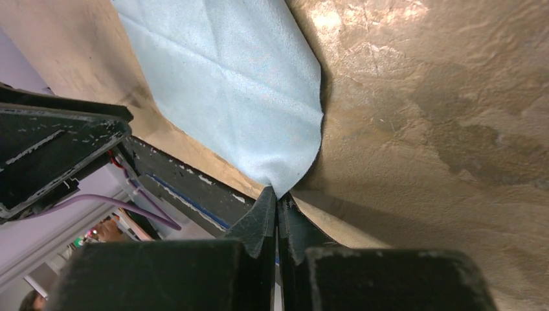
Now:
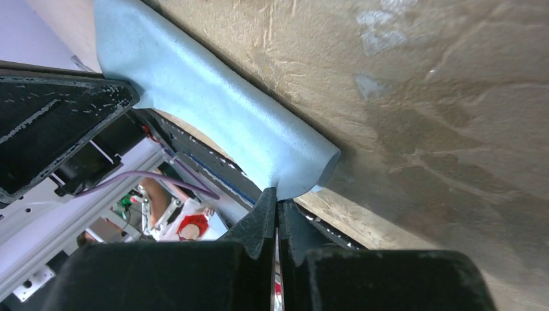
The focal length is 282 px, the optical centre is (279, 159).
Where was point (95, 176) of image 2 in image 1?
[47, 201]
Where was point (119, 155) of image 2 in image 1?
[77, 180]
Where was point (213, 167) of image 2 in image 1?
[174, 182]
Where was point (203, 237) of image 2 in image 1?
hidden
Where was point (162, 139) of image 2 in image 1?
[126, 162]
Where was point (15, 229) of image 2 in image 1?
out of view
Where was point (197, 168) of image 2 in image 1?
[159, 191]
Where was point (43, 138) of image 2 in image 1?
moved
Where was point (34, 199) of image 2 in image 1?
out of view
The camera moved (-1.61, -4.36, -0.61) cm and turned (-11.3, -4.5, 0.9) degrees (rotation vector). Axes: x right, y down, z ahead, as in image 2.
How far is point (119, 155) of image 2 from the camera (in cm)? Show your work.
Match in image 1: (77, 180)
Lens distortion: small
Corrected for the turn = (77, 180) rotated by (11.3, 4.5, -0.9) degrees = (108, 127)
Disparity in y = 127 - 155 = -28 px
Pixels from centre = 127 - 159 = -32 px
Depth = (focal length * move down - pixels from centre * move ahead) / disparity = (282 * (-4.36) - (-32) * (-0.61)) / (-28) = (-1229.52 - 19.52) / (-28) = -1249.04 / (-28) = 44.6 cm
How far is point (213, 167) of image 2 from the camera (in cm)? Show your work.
Match in image 1: (174, 182)
Lens distortion: small
Corrected for the turn = (174, 182) rotated by (11.3, 4.5, -0.9) degrees = (198, 128)
Disparity in y = 128 - 167 = -39 px
Pixels from centre = 128 - 159 = -31 px
Depth = (focal length * move down - pixels from centre * move ahead) / disparity = (282 * (-4.36) - (-31) * (-0.61)) / (-39) = (-1229.52 - 18.91) / (-39) = -1248.43 / (-39) = 32.0 cm
